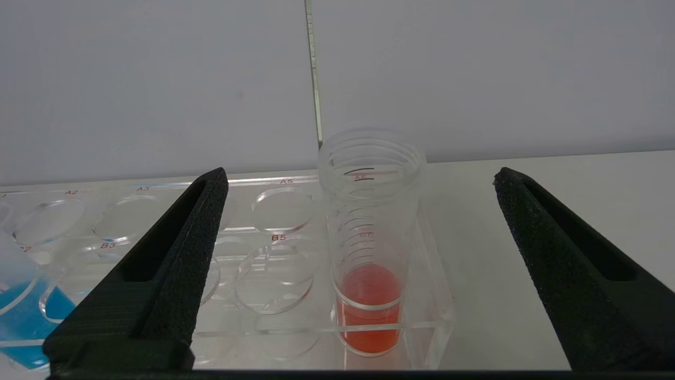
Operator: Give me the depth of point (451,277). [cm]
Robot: Approx. 24.0 cm.
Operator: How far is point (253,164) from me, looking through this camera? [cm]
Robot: Approx. 30.9 cm.
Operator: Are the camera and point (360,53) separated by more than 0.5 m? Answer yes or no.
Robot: No.
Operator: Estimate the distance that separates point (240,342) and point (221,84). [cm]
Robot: Approx. 18.4 cm.
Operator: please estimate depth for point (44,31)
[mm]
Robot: Approx. 233 mm.
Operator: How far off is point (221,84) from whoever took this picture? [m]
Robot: Approx. 0.260 m.
